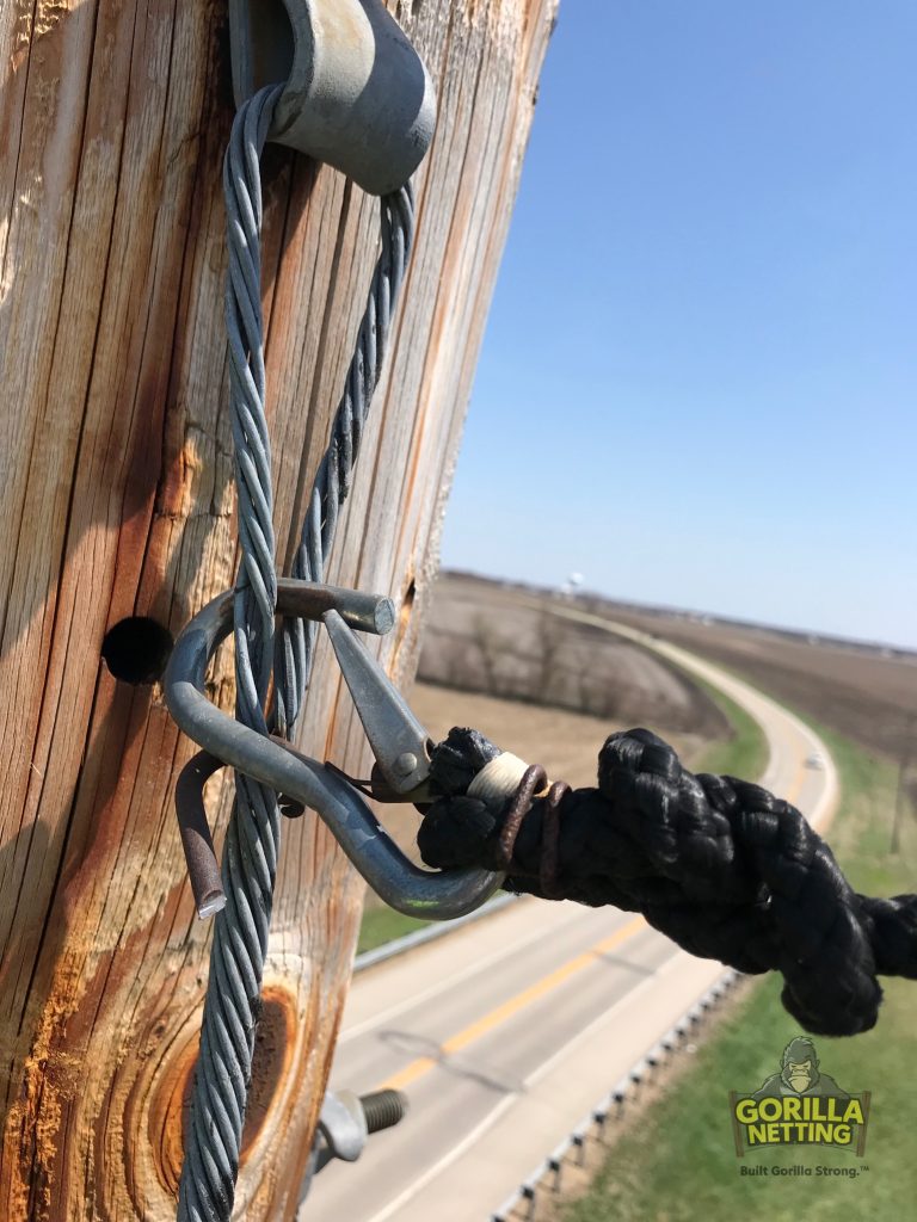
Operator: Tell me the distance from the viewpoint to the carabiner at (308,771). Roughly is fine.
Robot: 25 cm
